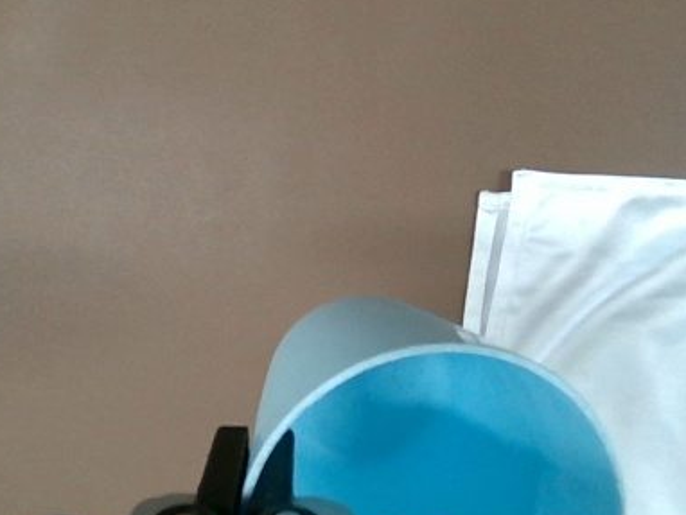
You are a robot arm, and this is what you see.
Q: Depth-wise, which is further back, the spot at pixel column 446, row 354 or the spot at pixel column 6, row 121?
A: spot at pixel column 6, row 121
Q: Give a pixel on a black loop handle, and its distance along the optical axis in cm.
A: no black loop handle in view
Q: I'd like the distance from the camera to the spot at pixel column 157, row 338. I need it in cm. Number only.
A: 43.7
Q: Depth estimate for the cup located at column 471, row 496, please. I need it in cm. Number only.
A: 19.5
